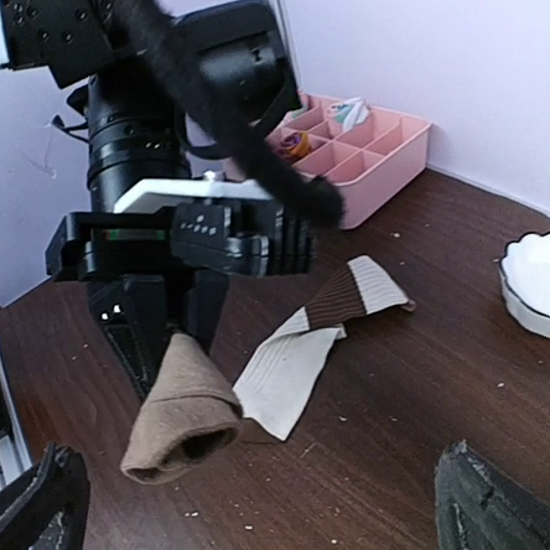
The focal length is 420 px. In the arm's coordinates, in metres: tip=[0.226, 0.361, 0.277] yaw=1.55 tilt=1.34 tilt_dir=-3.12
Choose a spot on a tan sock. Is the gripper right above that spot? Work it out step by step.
Tan sock: pixel (178, 420)
Where the gripper would land: below the picture
Gap right in the picture ≈ -0.032 m
Gap up in the picture ≈ 0.031 m
Picture right, in the arm's axes = (cos(yaw), sin(yaw)) = (cos(1.55), sin(1.55)) = (0.021, 1.000)
Picture up, in the arm's axes = (-sin(yaw), cos(yaw)) = (-1.000, 0.021)
Move = gap right × picture right + gap up × picture up = -0.032 × (0.021, 1.000) + 0.031 × (-1.000, 0.021) = (-0.032, -0.031) m
Target = tip + move = (0.226, 0.361) + (-0.032, -0.031) = (0.194, 0.330) m
Distance to move = √((-0.032)² + (-0.031)²) = 0.045 m
Lined up (within 0.02 m)? 0.045 ≥ 0.02, so no
